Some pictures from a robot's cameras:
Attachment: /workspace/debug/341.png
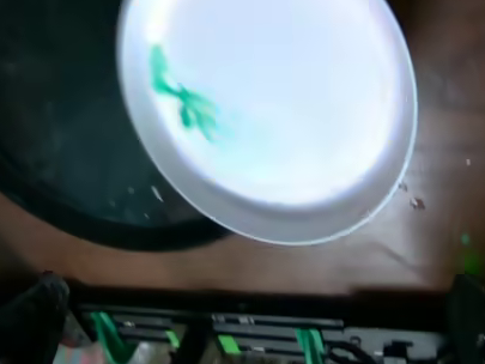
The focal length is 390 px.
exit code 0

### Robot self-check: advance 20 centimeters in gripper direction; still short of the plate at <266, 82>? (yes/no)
no

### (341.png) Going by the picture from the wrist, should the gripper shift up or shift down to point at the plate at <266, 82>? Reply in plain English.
Up, toward the plate at <266, 82>.

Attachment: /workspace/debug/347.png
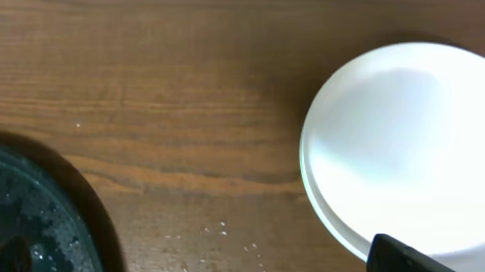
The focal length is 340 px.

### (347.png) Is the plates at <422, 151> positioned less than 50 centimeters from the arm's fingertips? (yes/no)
yes

